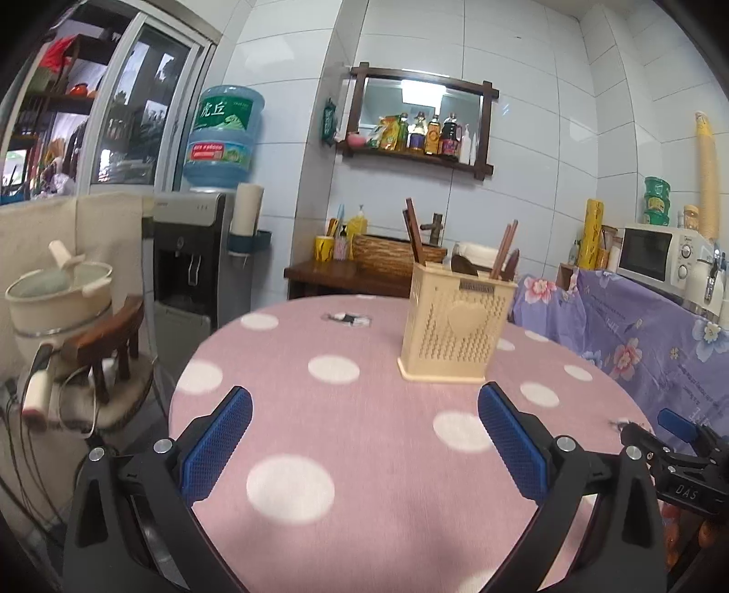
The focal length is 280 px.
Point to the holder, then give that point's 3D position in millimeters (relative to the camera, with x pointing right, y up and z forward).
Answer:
(456, 329), at (119, -30, 352)

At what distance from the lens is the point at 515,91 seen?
1.01 m

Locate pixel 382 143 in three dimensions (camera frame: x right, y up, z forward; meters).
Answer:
(0.080, 0.759, 1.146)

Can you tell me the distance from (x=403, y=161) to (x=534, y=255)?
832 millimetres

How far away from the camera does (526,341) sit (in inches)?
22.87

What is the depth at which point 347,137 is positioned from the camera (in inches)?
45.94

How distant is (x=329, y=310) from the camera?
0.60 meters

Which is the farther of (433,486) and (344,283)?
(344,283)

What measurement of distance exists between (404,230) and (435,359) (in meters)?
1.06

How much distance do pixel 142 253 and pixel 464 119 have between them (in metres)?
1.56

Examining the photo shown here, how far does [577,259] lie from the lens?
1128mm

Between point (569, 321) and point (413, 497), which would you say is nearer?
point (413, 497)

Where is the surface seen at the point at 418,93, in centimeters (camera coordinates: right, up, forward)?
(27.1, 109.2, 111.5)

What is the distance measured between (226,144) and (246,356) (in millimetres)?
771

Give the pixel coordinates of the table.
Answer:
(365, 479)

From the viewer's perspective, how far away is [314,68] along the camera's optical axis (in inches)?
31.57

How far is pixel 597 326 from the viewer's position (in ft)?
2.76

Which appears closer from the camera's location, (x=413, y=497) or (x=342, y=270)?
(x=413, y=497)

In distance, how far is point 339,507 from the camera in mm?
172
